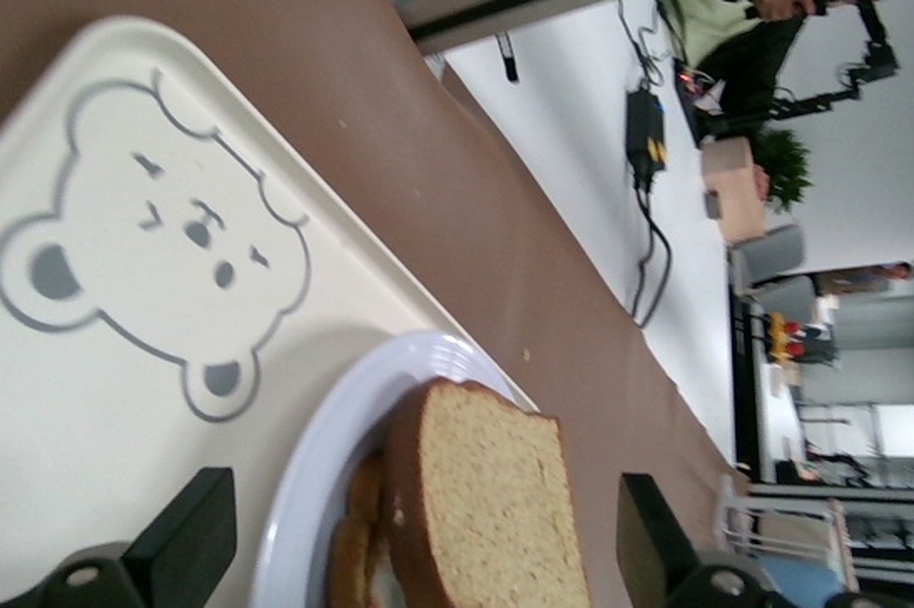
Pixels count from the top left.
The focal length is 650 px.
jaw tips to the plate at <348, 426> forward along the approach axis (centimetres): 8.6
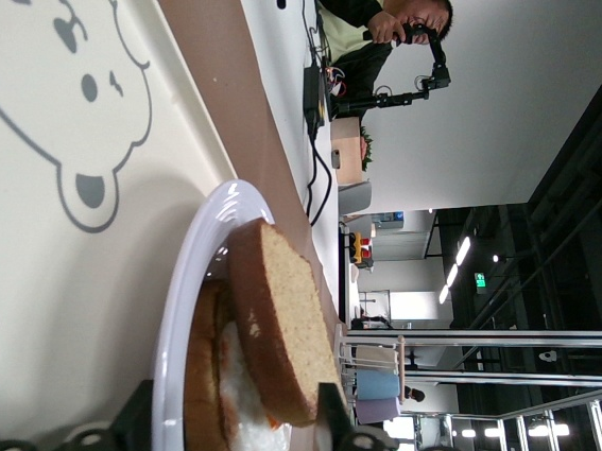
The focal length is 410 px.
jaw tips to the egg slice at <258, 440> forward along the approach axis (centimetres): 2.7
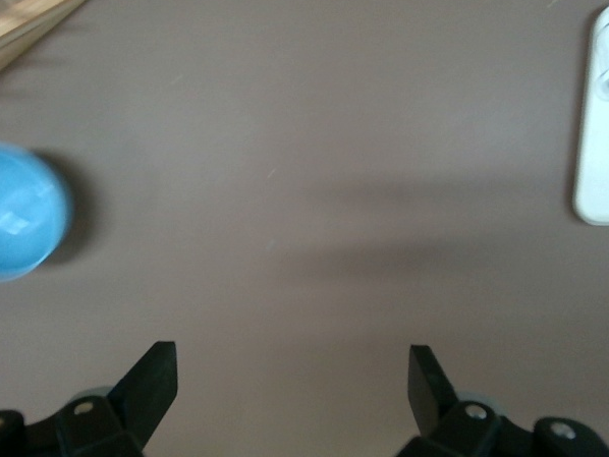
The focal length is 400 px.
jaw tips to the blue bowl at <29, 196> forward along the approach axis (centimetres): 27.8
